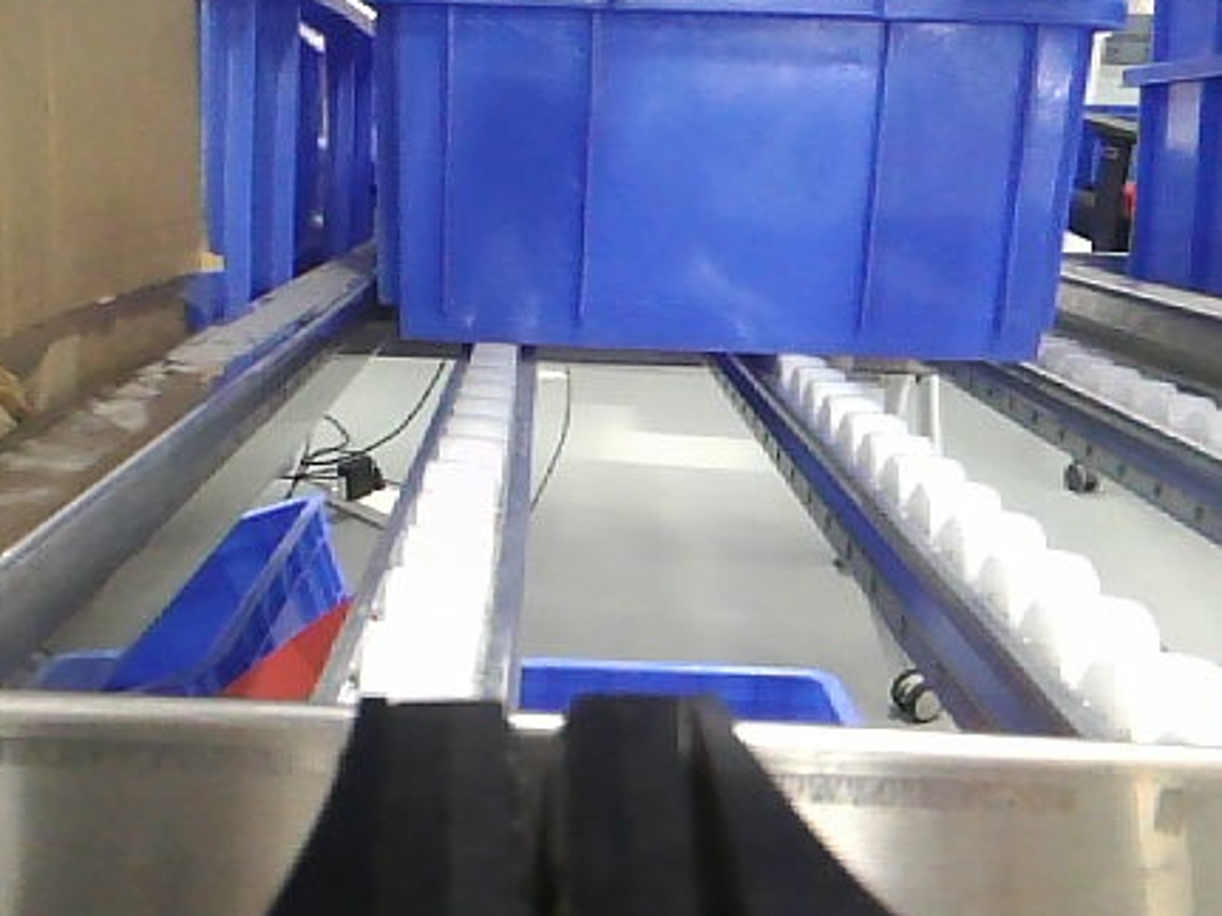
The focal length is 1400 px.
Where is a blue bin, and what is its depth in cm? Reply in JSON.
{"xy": [738, 146], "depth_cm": 65.9}
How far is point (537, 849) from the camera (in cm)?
9.2
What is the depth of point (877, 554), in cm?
44.3
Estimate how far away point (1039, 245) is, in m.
0.664
